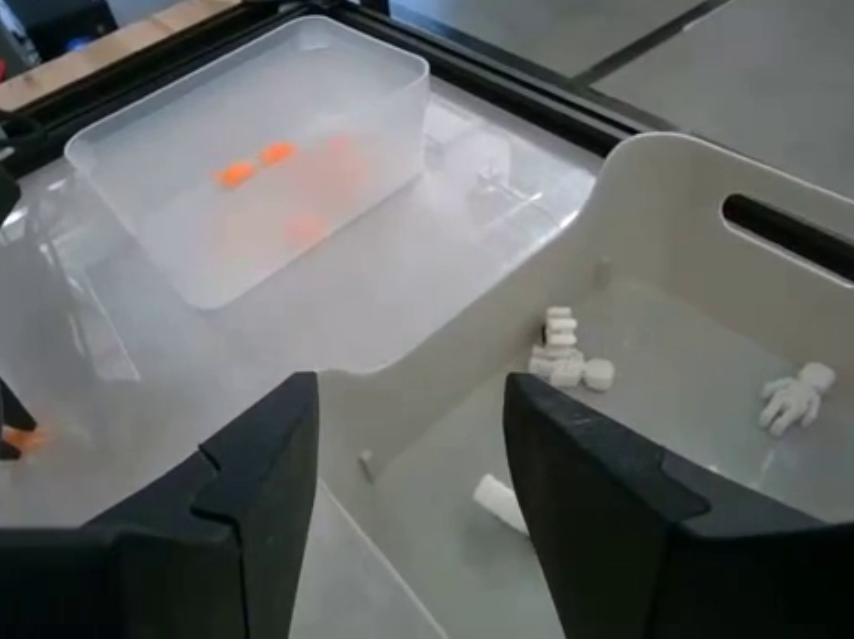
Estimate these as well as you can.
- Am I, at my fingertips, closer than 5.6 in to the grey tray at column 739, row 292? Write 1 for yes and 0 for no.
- 0
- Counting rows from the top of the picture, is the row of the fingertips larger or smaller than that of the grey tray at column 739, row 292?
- larger
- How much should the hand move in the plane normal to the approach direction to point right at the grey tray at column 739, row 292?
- right 5.7 in; down 1.0 in
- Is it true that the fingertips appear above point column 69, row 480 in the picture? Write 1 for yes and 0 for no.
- 1
